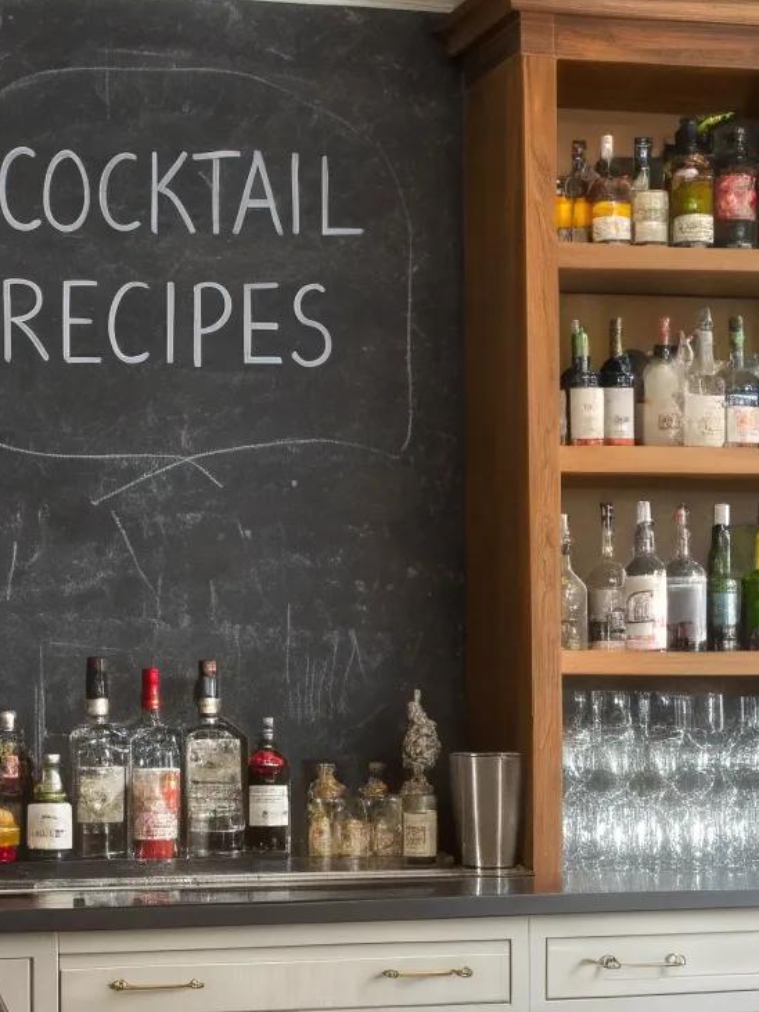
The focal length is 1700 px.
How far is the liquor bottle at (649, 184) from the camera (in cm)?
331.2
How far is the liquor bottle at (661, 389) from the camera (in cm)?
337.9
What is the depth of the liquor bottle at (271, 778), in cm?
329.3
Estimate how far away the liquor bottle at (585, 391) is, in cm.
326.0
